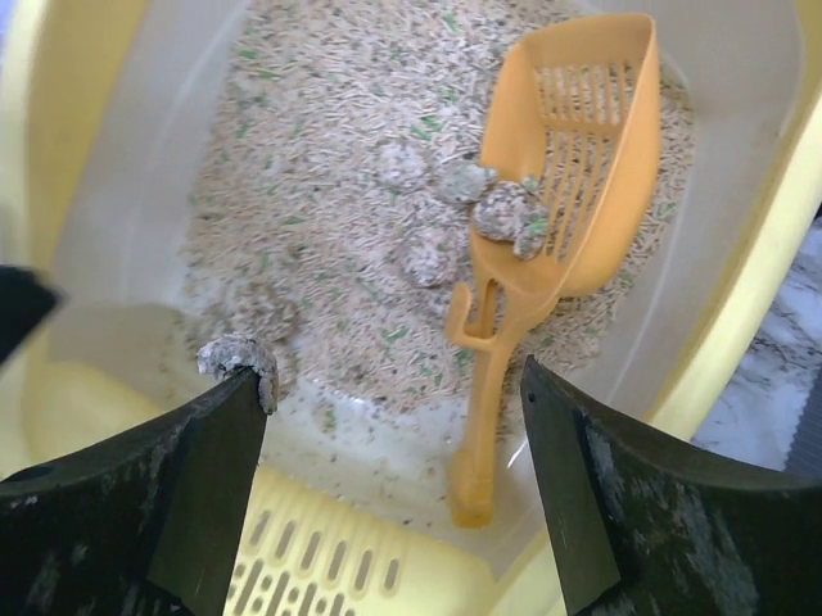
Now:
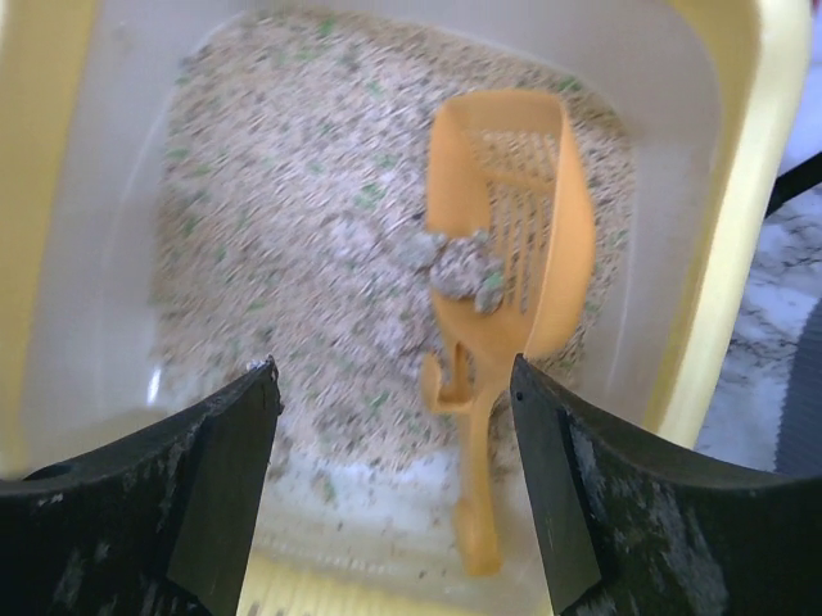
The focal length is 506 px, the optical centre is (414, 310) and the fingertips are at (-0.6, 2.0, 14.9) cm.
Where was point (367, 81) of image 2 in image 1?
[446, 13]
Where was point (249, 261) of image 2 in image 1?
[296, 173]
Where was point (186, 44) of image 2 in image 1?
out of view
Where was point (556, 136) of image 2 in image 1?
[636, 76]
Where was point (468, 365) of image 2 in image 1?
[497, 301]
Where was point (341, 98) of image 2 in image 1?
[416, 25]
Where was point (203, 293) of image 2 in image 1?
[244, 199]
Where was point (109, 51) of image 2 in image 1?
out of view
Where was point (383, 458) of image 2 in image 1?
[389, 397]
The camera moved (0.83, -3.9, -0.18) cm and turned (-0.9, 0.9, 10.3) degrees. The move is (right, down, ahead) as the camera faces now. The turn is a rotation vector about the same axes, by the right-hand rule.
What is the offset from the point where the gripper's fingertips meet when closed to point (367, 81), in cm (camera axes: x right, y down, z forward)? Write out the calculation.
Match in image 1: (446, 13)
Lens distortion: small
With the camera's turn undone = (446, 13) rotated by (0.9, -0.9, -10.3) degrees = (384, 2)
Parallax in y = 2 - 81 = -79 px
Pixels from centre = 2 - 310 = -308 px
Depth = (focal length * move down - pixels from centre * move ahead) / parallax = (506 * (-3.9) - (-308) * (-0.18)) / (-79) = (-1973.4 - 55.44) / (-79) = -2028.84 / (-79) = 25.7 cm
Right of the camera = (x - centre x) * depth / focal length = (367 - 414) * 25.7 / 506 = -2.4 cm
Down from the camera = (y - centre y) * depth / focal length = (81 - 310) * 25.7 / 506 = -11.6 cm
From the fingertips = (right, down, depth) - fingertips = (-2.4, -11.6, 25.7) - (-0.6, 2.0, 14.9) = (-1.8, -13.6, 10.8) cm
If I closed now, would that point be between the fingertips? no
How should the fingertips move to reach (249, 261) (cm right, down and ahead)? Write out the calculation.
Match in image 1: (296, 173)
Lens distortion: small
With the camera's turn undone = (296, 173) rotated by (0.9, -0.9, -10.3) degrees = (264, 188)
Parallax in y = 188 - 261 = -73 px
Pixels from centre = 188 - 310 = -122 px
Depth = (focal length * move down - pixels from centre * move ahead) / parallax = (506 * (-3.9) - (-122) * (-0.18)) / (-73) = (-1973.4 - 21.96) / (-73) = -1995.36 / (-73) = 27.3 cm
Right of the camera = (x - centre x) * depth / focal length = (249 - 414) * 27.3 / 506 = -8.9 cm
Down from the camera = (y - centre y) * depth / focal length = (261 - 310) * 27.3 / 506 = -2.6 cm
From the fingertips = (right, down, depth) - fingertips = (-8.9, -2.6, 27.3) - (-0.6, 2.0, 14.9) = (-8.3, -4.6, 12.4) cm
If I closed now, would that point be between the fingertips? no
